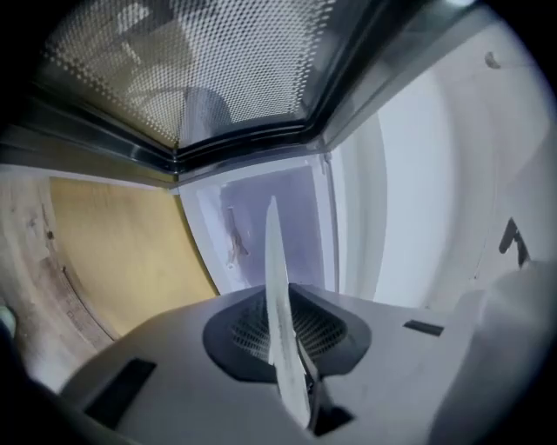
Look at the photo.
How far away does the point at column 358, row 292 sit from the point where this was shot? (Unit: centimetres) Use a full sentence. In camera coordinates, the point at column 358, row 292 has a depth of 93.2 cm.
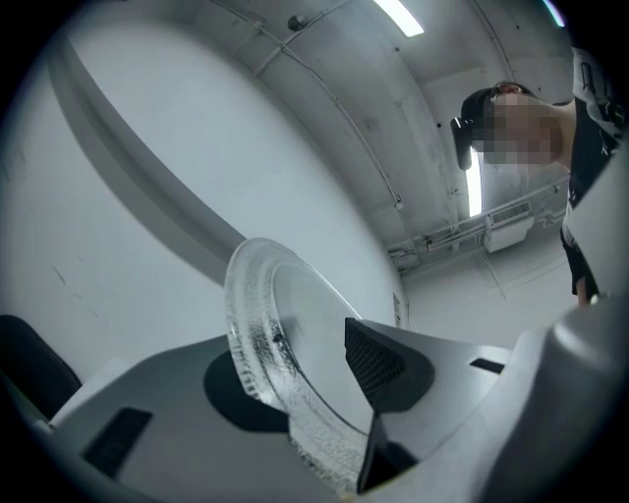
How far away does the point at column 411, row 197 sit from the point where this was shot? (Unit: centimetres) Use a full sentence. In camera coordinates, the point at column 411, row 197 has a depth of 191.4 cm.
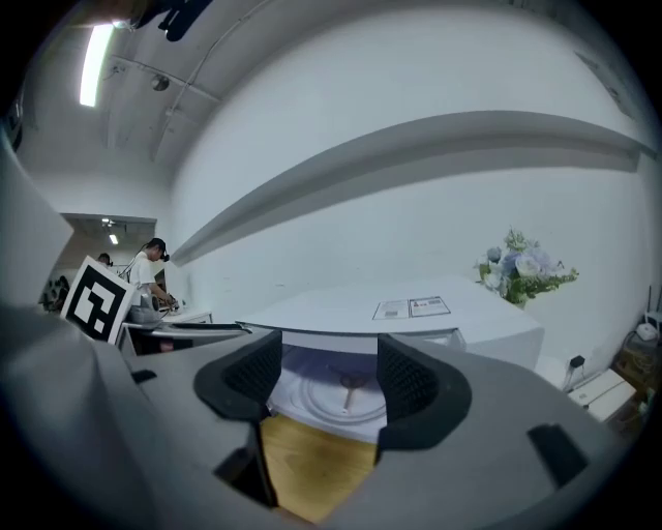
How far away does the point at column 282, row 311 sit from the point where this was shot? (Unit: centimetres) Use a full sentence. In camera coordinates, the point at column 282, row 311 has a depth of 30.2 cm.
